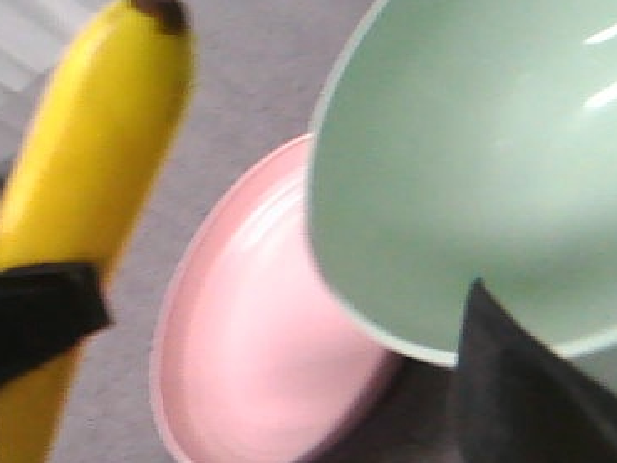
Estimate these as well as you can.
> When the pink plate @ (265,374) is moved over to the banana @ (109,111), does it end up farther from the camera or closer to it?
Closer.
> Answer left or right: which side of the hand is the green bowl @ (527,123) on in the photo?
Right.
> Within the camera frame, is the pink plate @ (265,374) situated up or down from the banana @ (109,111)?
Down.
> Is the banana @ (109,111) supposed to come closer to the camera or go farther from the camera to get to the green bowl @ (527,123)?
Farther.
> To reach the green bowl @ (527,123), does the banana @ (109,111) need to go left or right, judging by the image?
Right.
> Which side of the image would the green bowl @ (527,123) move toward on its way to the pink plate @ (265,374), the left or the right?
Left.
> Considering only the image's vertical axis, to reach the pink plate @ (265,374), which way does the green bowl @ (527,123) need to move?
Down.
